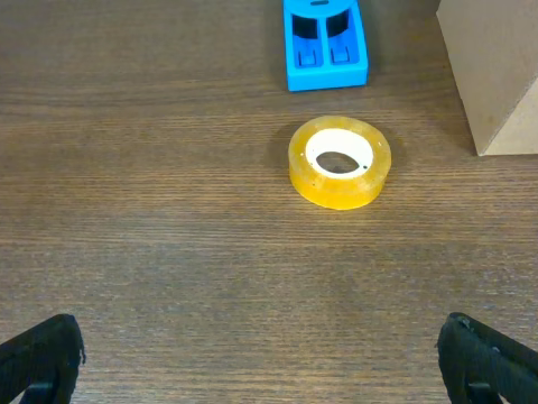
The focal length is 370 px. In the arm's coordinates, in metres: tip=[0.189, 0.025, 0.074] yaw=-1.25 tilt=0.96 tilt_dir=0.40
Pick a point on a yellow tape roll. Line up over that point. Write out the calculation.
Yellow tape roll: at (340, 161)
Where the gripper would land: (283, 363)
Error right in the picture ≈ 0.037 m
Error up in the picture ≈ 0.113 m
Picture right, in the arm's axes = (cos(yaw), sin(yaw)) = (cos(-1.25), sin(-1.25)) = (0.315, -0.949)
Picture up, in the arm's axes = (-sin(yaw), cos(yaw)) = (0.949, 0.315)
Move = error right * picture right + error up * picture up = 0.037 * (0.315, -0.949) + 0.113 * (0.949, 0.315) = (0.119, 0.000) m
Target = tip + move = (0.189, 0.025) + (0.119, 0.000) = (0.308, 0.025) m
Distance to move = sqrt(0.119^2 + 0.000^2) = 0.119 m
Lined up before the move (within 0.02 m)? 0.119 >= 0.02, so no
